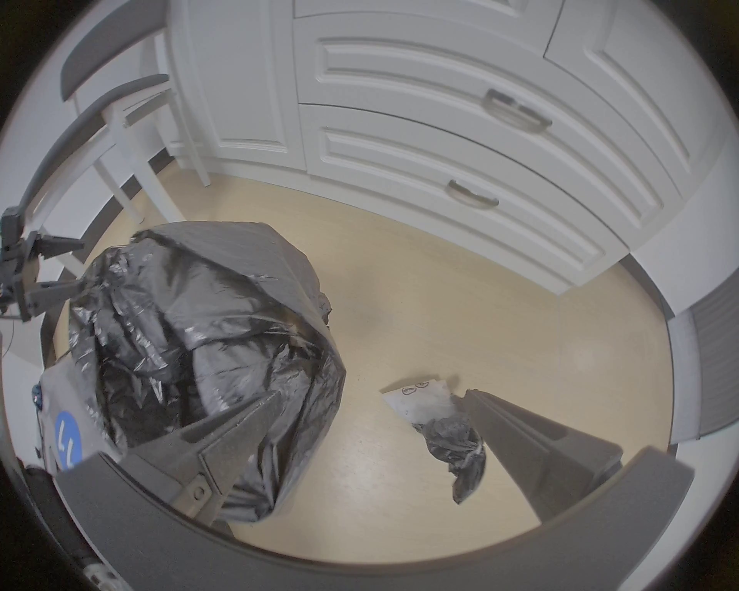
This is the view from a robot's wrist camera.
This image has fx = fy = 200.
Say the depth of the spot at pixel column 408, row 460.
Along the camera's viewing axis, the spot at pixel column 408, row 460 is 28.9 centimeters out.

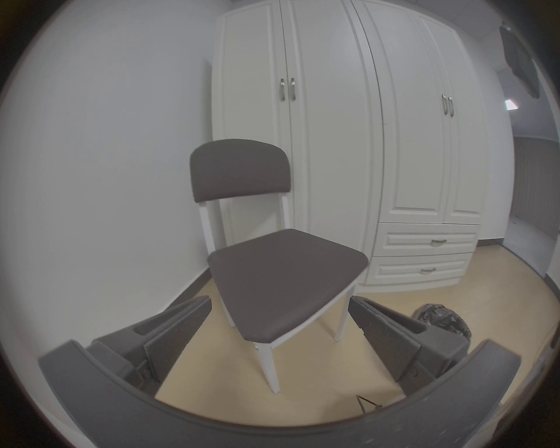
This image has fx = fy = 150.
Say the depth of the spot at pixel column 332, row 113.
Along the camera's viewing axis, the spot at pixel column 332, row 113 is 52.3 centimeters out.

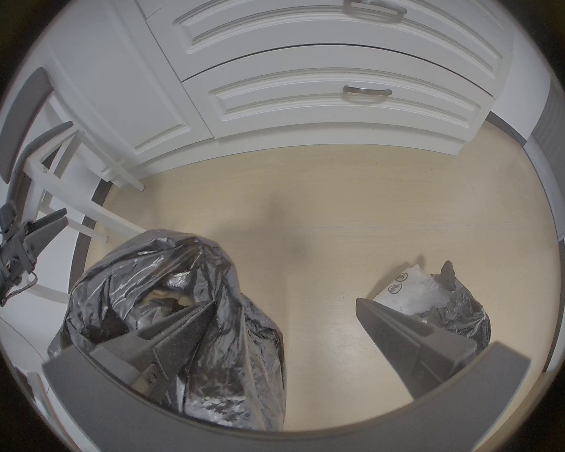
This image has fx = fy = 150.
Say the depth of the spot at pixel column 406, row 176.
Along the camera's viewing axis, the spot at pixel column 406, row 176 is 32.4 centimeters out.

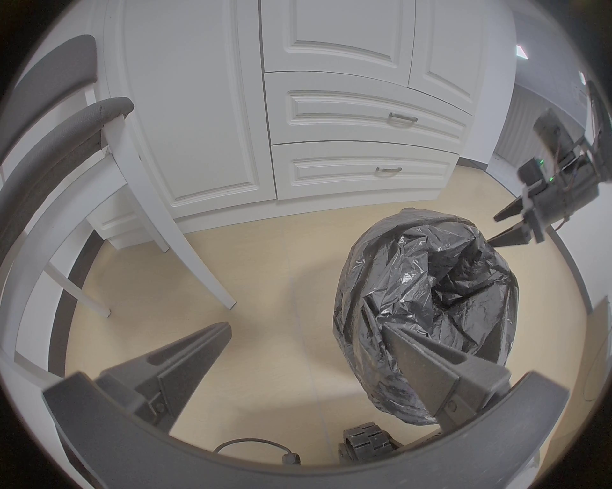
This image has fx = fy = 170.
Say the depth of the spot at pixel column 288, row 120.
Along the camera's viewing axis, the spot at pixel column 288, row 120 is 35.6 centimeters out.

